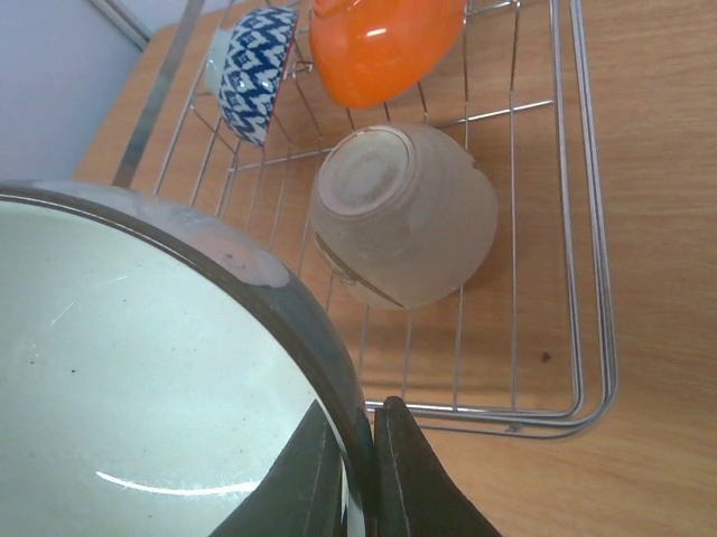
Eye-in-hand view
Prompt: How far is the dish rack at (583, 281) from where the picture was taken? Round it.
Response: 10in

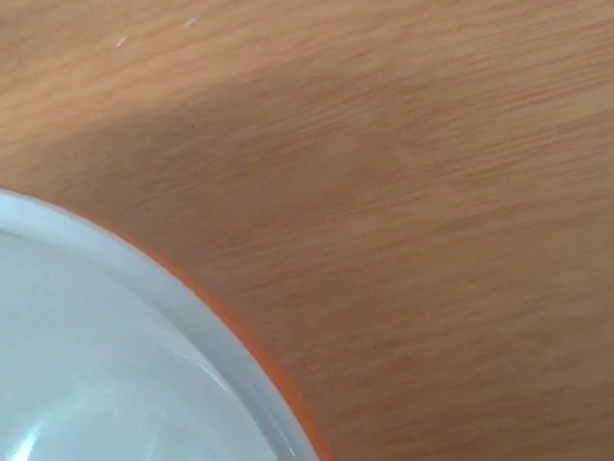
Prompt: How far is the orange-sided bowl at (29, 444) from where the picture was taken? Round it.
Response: 5in

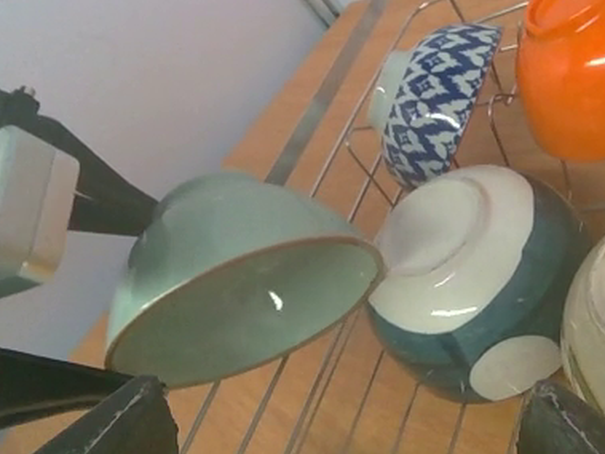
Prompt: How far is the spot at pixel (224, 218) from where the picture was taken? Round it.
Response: 9in

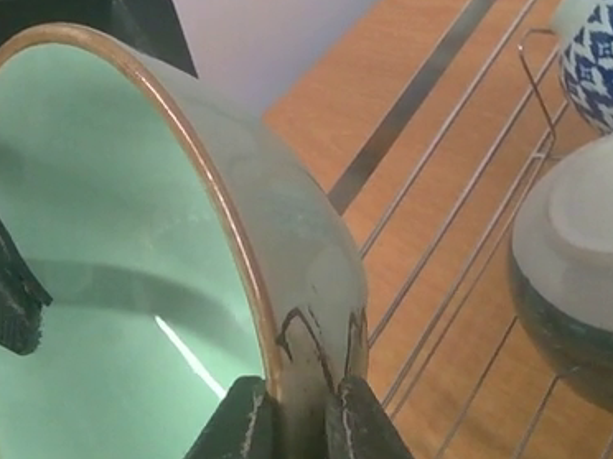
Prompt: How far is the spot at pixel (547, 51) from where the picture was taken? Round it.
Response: 18in

